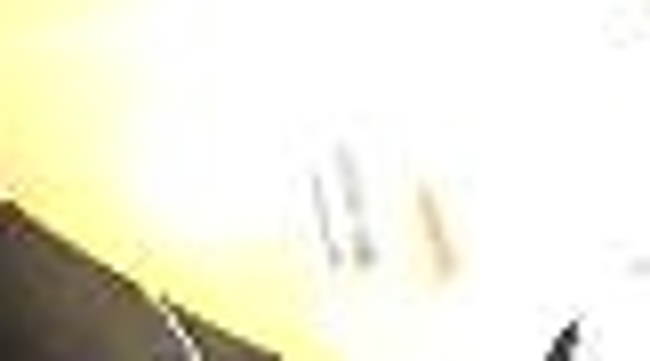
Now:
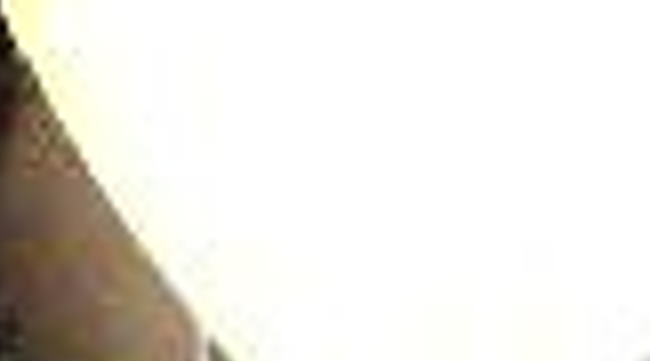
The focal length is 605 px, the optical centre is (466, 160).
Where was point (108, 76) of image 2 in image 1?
[50, 151]
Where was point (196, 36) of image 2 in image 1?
[113, 88]
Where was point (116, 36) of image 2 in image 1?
[47, 117]
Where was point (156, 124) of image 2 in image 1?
[101, 170]
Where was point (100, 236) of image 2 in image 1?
[88, 328]
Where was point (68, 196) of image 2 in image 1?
[48, 304]
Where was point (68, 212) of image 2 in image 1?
[52, 318]
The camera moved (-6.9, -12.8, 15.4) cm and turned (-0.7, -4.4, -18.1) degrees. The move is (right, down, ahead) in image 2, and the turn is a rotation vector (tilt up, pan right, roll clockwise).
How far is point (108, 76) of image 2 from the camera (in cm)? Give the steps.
Match in image 1: (50, 151)
Lens distortion: too large to triangulate
Estimated depth ~ 100.1 cm
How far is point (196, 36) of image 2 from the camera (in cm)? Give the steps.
Match in image 1: (113, 88)
Lens distortion: too large to triangulate
Estimated depth ~ 89.1 cm
